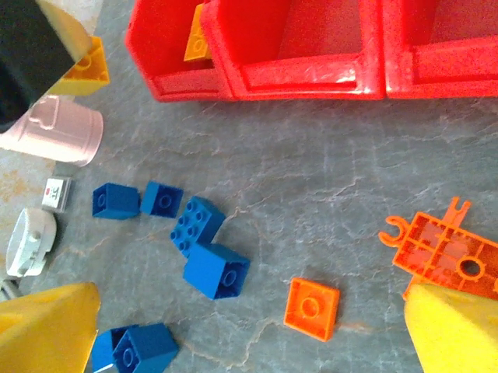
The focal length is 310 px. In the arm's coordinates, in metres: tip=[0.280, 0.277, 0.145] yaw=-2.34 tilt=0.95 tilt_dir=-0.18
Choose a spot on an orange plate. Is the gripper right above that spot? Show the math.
Orange plate: pixel (447, 257)
Where the gripper would land: (377, 284)
Error right in the image ≈ 0.042 m
Error up in the image ≈ 0.014 m
Image right, in the arm's axes = (cos(yaw), sin(yaw)) = (cos(-2.34), sin(-2.34)) = (-0.696, -0.718)
Image up, in the arm's axes = (-sin(yaw), cos(yaw)) = (0.718, -0.696)
Move = error right · image right + error up · image up = 0.042 · (-0.696, -0.718) + 0.014 · (0.718, -0.696) = (-0.019, -0.040) m
New position = tip + move = (0.280, 0.277) + (-0.019, -0.040) = (0.261, 0.237) m
Length of the move = √((-0.019)² + (-0.040)²) = 0.044 m
Lined up (within 0.02 m)? 0.044 ≥ 0.02, so no
